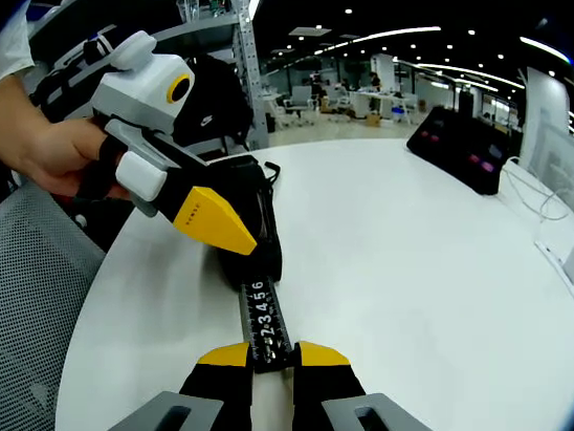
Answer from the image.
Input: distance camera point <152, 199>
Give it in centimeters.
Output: 10.0 cm
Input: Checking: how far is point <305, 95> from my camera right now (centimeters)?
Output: 394.6 cm
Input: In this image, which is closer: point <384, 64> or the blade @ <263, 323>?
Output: the blade @ <263, 323>
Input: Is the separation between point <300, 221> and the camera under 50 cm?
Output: yep
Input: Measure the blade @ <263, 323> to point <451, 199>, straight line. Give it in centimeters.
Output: 29.3 cm
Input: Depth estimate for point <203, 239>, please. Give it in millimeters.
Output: 112 mm
